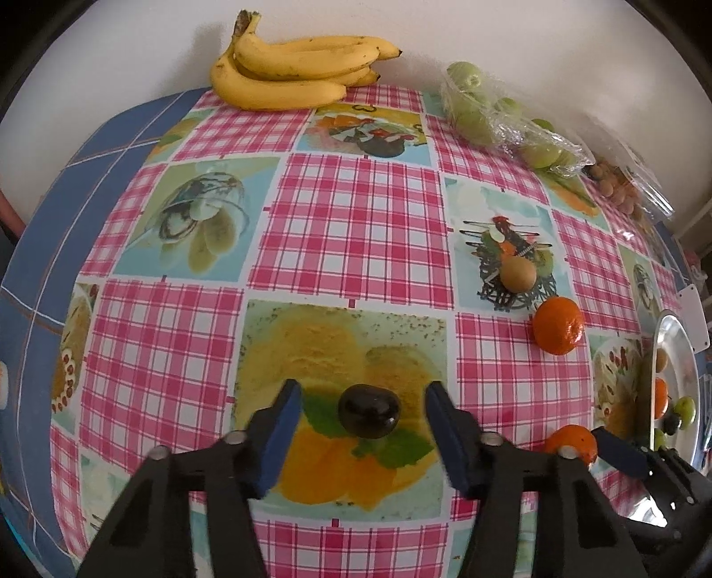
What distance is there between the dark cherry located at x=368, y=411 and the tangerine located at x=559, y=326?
about 0.121 metres
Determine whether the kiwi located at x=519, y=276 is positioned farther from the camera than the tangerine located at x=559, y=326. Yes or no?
yes
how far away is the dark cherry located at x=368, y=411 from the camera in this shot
about 0.110 metres
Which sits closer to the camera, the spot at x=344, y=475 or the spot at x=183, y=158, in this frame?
the spot at x=344, y=475
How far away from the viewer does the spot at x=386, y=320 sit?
about 0.150 metres
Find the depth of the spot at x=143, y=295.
about 0.138 metres
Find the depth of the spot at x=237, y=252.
about 0.155 metres
